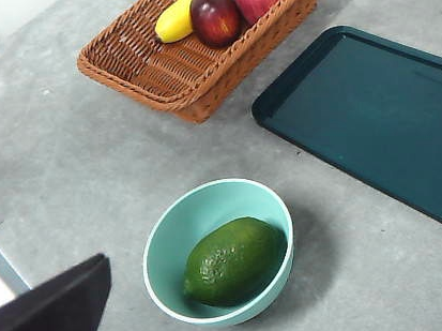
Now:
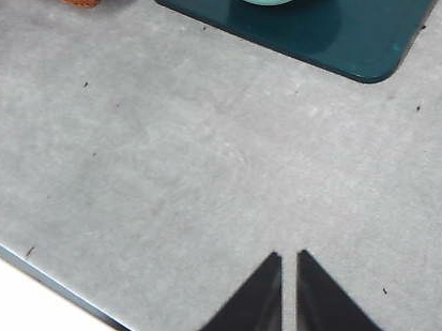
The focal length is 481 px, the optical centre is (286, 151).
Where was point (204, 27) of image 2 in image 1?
[298, 152]
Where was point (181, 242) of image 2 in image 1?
out of view
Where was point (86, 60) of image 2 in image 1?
[186, 174]
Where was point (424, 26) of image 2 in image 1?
out of view
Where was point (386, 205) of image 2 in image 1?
out of view
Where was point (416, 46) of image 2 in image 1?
out of view
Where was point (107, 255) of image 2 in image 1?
out of view
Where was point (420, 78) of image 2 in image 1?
out of view
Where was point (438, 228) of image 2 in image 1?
out of view
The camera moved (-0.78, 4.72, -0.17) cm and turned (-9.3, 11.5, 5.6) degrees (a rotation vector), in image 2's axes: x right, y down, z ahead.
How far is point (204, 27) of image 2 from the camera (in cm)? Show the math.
In image 1: (298, 152)
Lens distortion: small
With the camera's turn undone = (298, 152) rotated by (9.3, -11.5, -5.6) degrees = (196, 76)
Parallax in y = 76 - 27 = 49 px
Pixels from centre = 76 - 151 = -75 px
Depth = (focal length * move down - pixels from centre * move ahead) / parallax = (481 * 4.72 - (-75) * (-0.17)) / 49 = (2270.32 - 12.75) / 49 = 2257.57 / 49 = 46.1 cm
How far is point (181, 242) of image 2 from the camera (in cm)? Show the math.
In image 1: out of view, so can't triangulate
Estimated depth ≈ 36.9 cm
